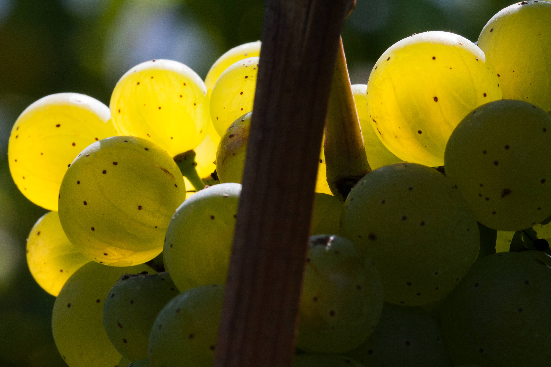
Operator: need width of the yellow grape at x=427, y=93
[m]
Robot: Something like 0.015 m.
Operator: How wide does the hand have to open to take the green grape at x=412, y=231 (m)?
Robot: Best guess: 0.014 m.
Operator: Measure the width of the grape stem at x=343, y=134 from the image. [m]
Robot: I'd say 0.004 m.
Operator: need distance the grape stem at x=343, y=134 to the green grape at x=412, y=231
[m]
Robot: About 0.016 m.
Operator: So how far away from us is the yellow grape at x=427, y=93 in this picture (m)?
Robot: It's about 0.071 m away.
